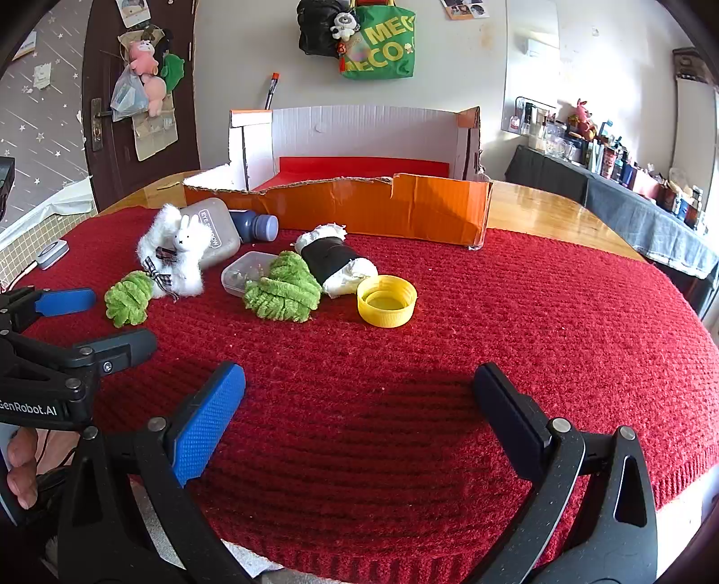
sensor-to-empty orange cardboard box at column 382, row 208 distance: 7.8 in
the yellow cap at column 386, row 299 farther than the spot at column 400, row 397 by: 1.8 in
straight-line distance the yellow cap at column 386, row 299 to the empty orange cardboard box at column 382, row 208: 3.2 in
the spot at column 438, row 442/the spot at column 428, row 251 farther from lens: the spot at column 428, row 251
